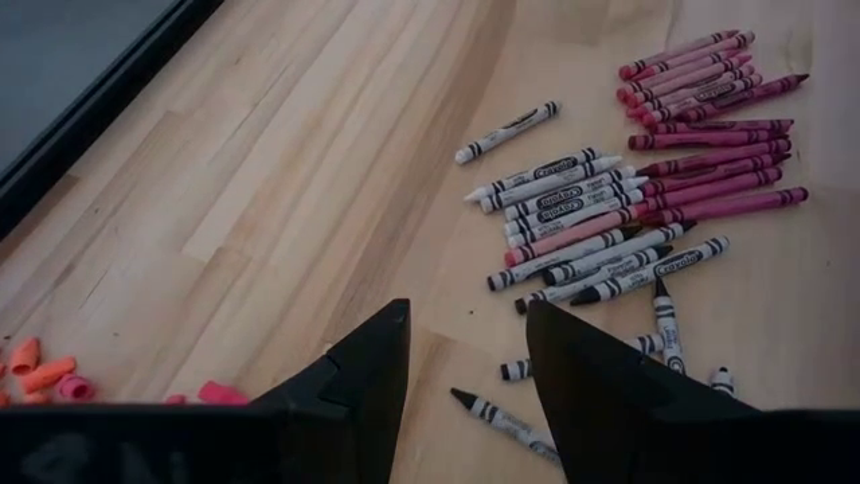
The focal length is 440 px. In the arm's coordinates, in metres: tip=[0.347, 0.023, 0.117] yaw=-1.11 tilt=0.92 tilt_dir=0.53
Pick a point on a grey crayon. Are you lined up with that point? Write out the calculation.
Grey crayon: pixel (481, 409)
Spot straight below the gripper: (476, 416)
Offset right in the image ≈ 0.003 m
Offset up in the image ≈ 0.003 m
Image right, in the arm's axes = (cos(yaw), sin(yaw)) = (cos(-1.11), sin(-1.11)) = (0.445, -0.896)
Image up, in the arm's axes = (-sin(yaw), cos(yaw)) = (0.896, 0.445)
Move = offset right × image right + offset up × image up = 0.003 × (0.445, -0.896) + 0.003 × (0.896, 0.445) = (0.004, -0.001) m
Target = tip + move = (0.347, 0.023) + (0.004, -0.001) = (0.351, 0.022) m
Length of the move = √(0.004² + (-0.001)²) = 0.004 m
Lined up (within 0.02 m)? 0.004 < 0.02, so yes
